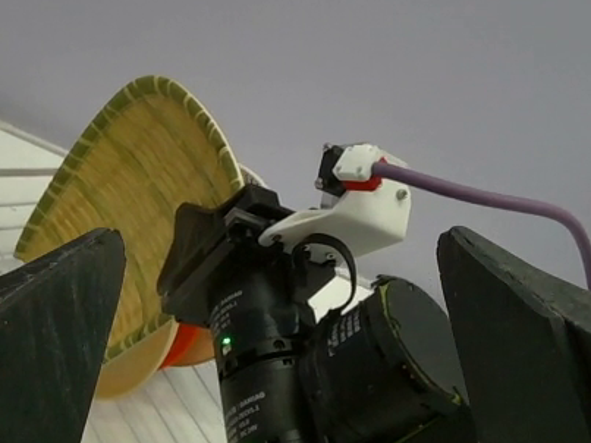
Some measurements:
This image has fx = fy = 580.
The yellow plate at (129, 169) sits 305 millimeters from the gripper's fingertips.
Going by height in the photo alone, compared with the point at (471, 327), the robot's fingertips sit higher.
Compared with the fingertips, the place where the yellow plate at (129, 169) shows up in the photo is higher.
